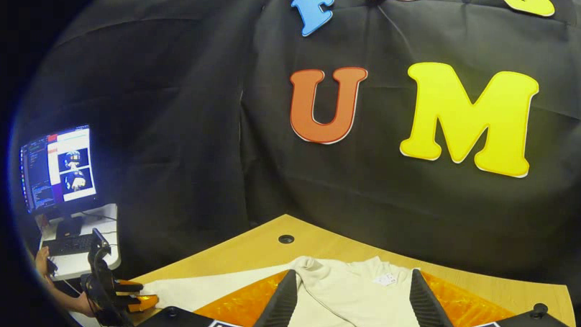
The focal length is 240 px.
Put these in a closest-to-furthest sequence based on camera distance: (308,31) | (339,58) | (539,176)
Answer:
(539,176), (339,58), (308,31)

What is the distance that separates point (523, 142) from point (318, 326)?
0.693 metres

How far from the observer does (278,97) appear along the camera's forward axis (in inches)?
35.82

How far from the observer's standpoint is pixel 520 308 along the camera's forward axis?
0.232 metres

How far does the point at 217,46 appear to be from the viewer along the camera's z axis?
91.5 cm

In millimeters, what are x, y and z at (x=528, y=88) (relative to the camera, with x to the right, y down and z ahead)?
(565, -243, 311)

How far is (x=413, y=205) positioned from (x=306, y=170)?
411 millimetres

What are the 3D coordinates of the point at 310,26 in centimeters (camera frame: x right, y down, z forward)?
(3.7, -62.9, 78.3)

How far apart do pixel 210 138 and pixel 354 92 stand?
0.661m

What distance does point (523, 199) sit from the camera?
346 mm

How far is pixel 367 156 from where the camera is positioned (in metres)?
0.669

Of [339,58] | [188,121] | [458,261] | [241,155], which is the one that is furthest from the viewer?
[241,155]

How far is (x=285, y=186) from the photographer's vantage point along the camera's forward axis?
944mm

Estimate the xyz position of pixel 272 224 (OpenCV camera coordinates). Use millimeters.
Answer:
(-81, 268, 887)

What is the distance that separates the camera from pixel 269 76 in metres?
0.934

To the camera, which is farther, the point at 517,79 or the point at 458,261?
the point at 458,261

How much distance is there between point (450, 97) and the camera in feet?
1.557

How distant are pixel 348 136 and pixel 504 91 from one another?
1.629ft

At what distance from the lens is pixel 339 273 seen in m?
0.548

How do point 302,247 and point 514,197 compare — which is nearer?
point 514,197

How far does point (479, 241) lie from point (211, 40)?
53.11 inches

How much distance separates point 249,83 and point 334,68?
458mm

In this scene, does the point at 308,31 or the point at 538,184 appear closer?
the point at 538,184
